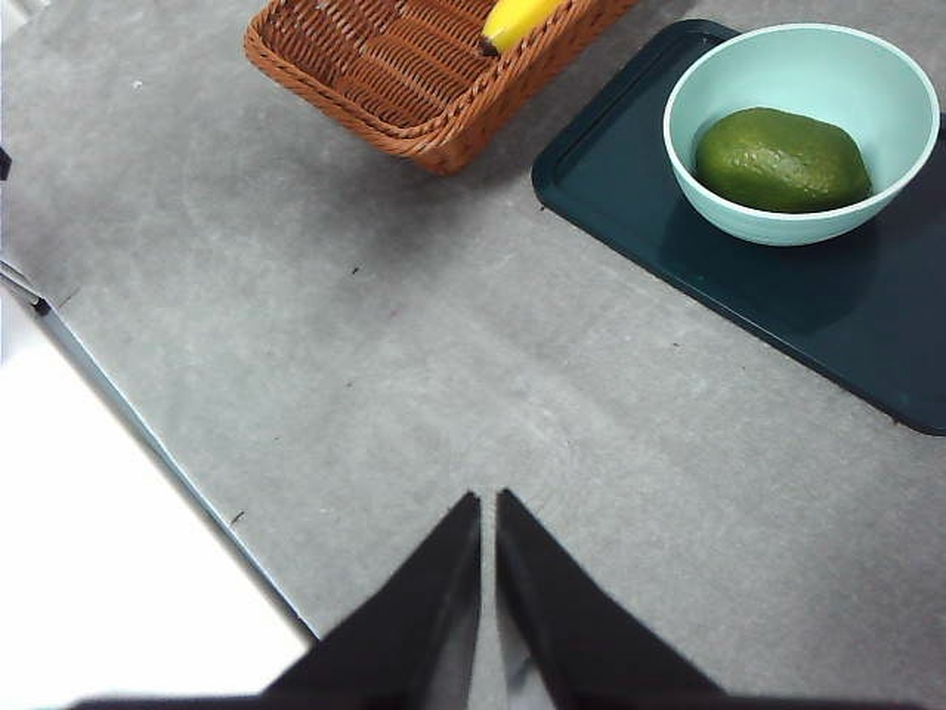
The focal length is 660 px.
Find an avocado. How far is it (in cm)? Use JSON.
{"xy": [782, 161], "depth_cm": 31.5}
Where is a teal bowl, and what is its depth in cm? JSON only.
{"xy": [872, 89], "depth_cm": 32.9}
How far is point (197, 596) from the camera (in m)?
0.349
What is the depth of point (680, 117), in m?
0.345
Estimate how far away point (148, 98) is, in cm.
54.5
